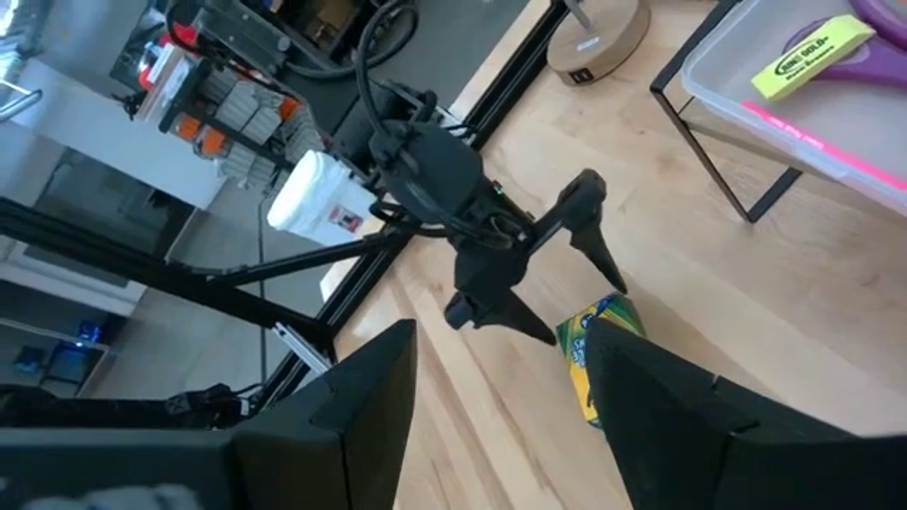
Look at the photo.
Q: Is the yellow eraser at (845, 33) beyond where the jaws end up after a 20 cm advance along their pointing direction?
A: No
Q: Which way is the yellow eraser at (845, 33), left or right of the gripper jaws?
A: right
